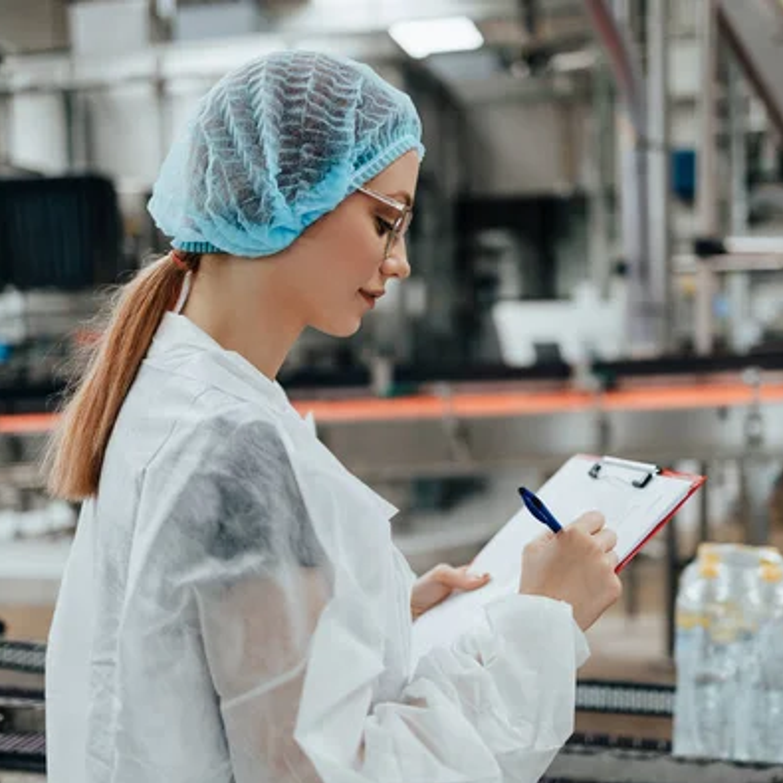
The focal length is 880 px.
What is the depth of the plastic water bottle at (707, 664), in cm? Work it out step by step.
Endpoints: (707, 545), (704, 757)
Actual size ≈ 37.7 cm
Size in the image = √((707 - 704)² + (757 - 545)²) = 212 px
Depth = focal length × actual size / size in the image = 880 × 37.7 / 212 = 156.5 cm
